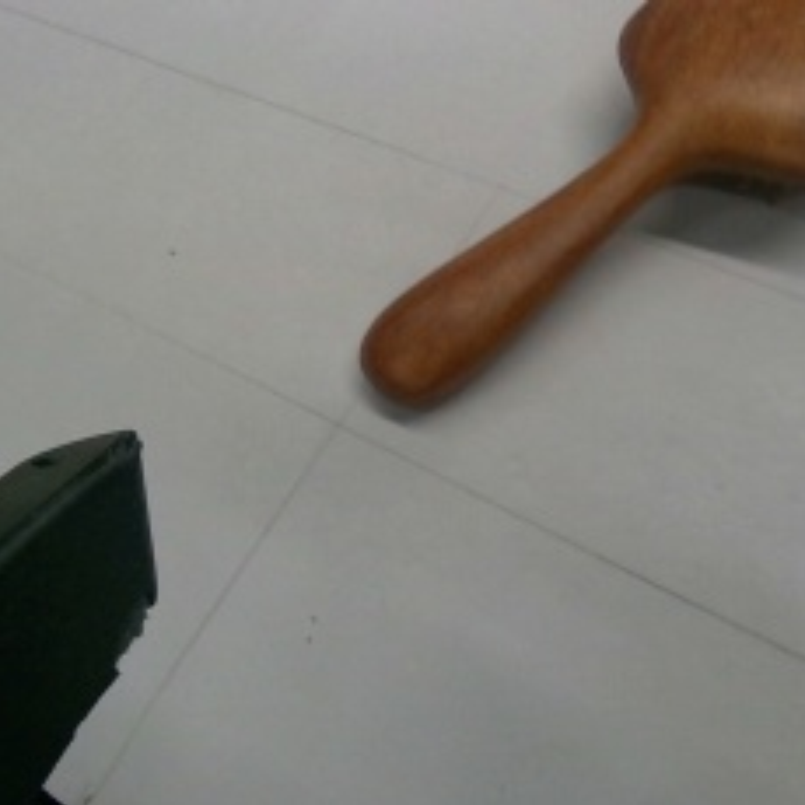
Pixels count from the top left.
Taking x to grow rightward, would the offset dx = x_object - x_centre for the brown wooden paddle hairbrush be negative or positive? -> positive
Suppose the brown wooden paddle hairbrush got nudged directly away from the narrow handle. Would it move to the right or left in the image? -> right
